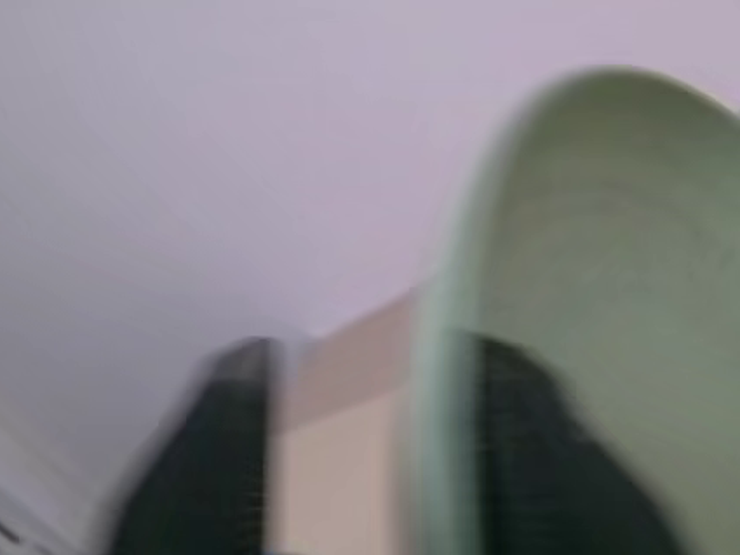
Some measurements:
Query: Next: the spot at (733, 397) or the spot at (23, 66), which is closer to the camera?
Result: spot at (733, 397)
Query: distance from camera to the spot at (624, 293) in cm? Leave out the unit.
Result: 16.7
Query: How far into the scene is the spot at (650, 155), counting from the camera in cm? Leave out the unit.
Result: 17.2
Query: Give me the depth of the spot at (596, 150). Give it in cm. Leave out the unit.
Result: 16.0
